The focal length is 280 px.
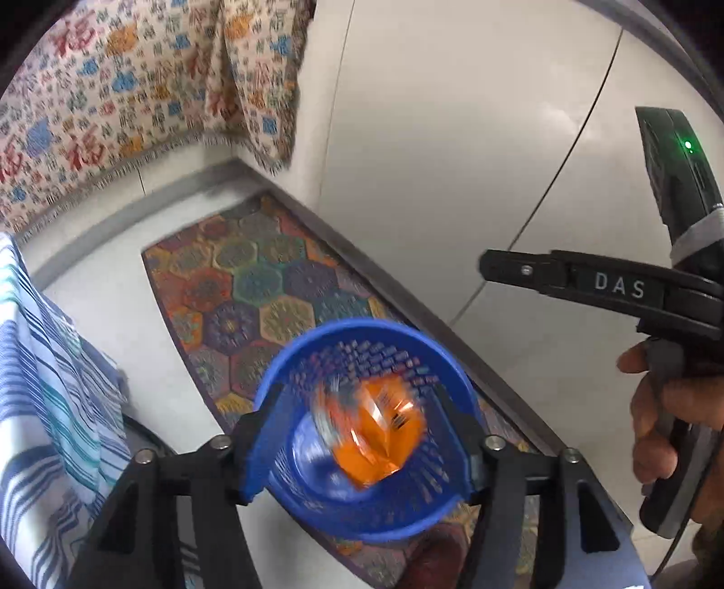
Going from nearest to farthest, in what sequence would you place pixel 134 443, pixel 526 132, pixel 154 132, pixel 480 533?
pixel 480 533 < pixel 526 132 < pixel 134 443 < pixel 154 132

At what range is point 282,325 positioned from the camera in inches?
23.14

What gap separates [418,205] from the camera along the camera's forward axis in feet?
1.444

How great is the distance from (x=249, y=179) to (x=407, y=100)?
747mm

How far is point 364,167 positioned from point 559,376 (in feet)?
1.739

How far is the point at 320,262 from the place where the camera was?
0.713 metres

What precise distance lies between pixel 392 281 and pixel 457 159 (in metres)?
0.330

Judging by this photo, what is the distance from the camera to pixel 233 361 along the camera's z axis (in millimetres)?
521

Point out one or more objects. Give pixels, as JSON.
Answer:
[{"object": "blue plastic basket", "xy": [317, 512]}, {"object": "crushed orange can", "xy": [376, 440]}]

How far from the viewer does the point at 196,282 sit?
0.606 m

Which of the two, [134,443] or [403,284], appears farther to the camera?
[403,284]

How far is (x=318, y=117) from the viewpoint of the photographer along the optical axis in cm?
46.9

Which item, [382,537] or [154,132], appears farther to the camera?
[154,132]

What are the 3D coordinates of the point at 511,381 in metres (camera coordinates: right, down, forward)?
(0.315, 0.140, 0.491)

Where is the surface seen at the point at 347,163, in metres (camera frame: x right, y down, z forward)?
(-0.018, -0.296, 0.496)

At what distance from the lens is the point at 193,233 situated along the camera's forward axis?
2.274 ft

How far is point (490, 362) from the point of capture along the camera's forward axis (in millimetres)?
510
